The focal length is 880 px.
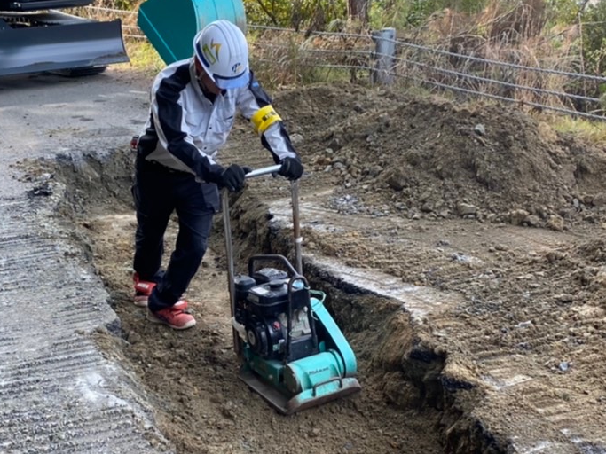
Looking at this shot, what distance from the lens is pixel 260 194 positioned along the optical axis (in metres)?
7.14

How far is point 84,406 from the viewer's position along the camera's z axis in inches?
158

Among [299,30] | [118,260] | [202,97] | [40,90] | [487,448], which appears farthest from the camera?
[299,30]

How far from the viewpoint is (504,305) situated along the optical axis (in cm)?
507

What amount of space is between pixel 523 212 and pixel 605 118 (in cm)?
214

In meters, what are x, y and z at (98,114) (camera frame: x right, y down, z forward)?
(-2.22, -1.21, 9.47)

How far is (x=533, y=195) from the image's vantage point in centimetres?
667

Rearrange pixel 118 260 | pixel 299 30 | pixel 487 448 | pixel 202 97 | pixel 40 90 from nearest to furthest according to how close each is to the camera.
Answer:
pixel 487 448 < pixel 202 97 < pixel 118 260 < pixel 40 90 < pixel 299 30

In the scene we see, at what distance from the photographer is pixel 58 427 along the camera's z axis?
12.6 feet

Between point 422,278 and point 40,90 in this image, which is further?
point 40,90

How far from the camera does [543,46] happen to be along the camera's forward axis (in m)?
9.72

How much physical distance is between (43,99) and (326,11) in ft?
21.7

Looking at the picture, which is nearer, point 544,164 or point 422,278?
point 422,278

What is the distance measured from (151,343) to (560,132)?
4265mm

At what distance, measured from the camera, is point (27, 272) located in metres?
5.44

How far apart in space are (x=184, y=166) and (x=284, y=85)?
20.4 feet

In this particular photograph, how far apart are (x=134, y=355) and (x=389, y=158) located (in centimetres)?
326

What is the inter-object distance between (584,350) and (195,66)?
247 cm

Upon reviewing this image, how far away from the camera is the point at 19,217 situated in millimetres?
6329

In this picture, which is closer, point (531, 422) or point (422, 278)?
point (531, 422)

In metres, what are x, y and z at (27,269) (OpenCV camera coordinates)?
(-1.77, 0.27, 5.50)

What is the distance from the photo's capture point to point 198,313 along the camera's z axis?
580cm

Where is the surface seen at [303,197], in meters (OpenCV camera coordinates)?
(-0.01, -0.23, 7.14)
